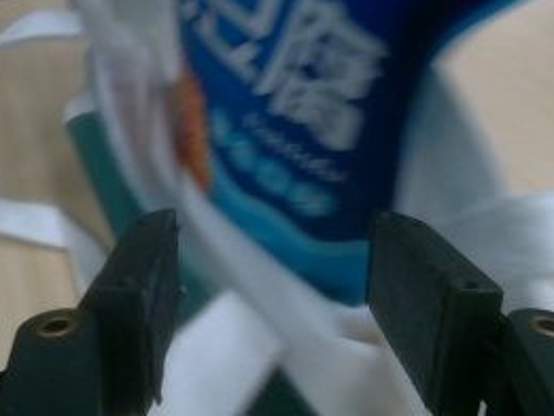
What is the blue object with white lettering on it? It is a printed package, which looks like a snack bag.
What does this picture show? A blurry close-up shows a blue package with white lettering in a white and green fabric bag, with two dark gripper fingers in front.
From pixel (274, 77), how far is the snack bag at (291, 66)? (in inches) About 0.3 in
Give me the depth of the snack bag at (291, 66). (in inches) About 5.6 in
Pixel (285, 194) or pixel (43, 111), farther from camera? Pixel (43, 111)
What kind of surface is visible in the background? A light tan, wood-like surface
